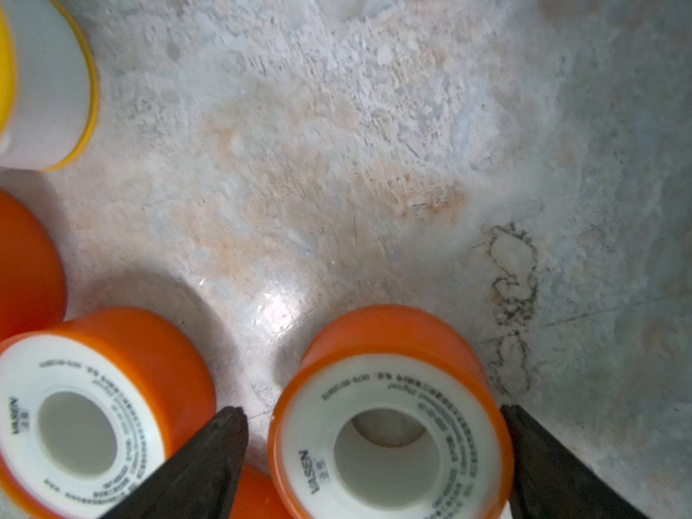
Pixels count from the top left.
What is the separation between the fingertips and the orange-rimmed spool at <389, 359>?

32 millimeters

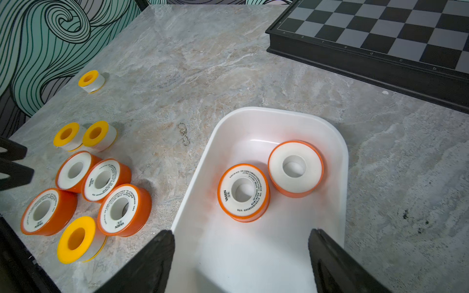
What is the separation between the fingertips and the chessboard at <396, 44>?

362 millimeters

